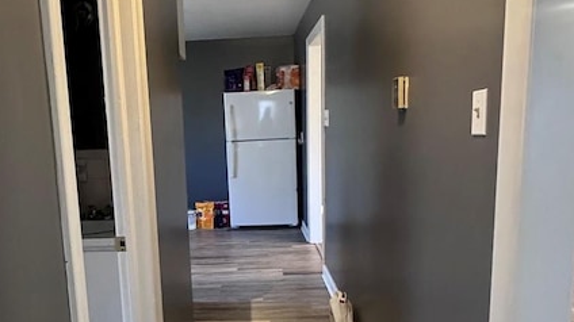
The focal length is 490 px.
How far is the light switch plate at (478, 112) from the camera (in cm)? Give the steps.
Endpoints: (479, 88), (478, 137)
Physical size ≈ 12.4 cm
Apparent size = √((479 − 478)² + (137 − 88)²) = 49 px
Depth = focal length × physical size / apparent size = 490 × 12.4 / 49 = 124.0 cm
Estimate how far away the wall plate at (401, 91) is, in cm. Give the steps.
Endpoints: (401, 75), (400, 112)
Physical size ≈ 13.8 cm
Apparent size = √((401 − 400)² + (112 − 75)²) = 37 px
Depth = focal length × physical size / apparent size = 490 × 13.8 / 37 = 182.8 cm
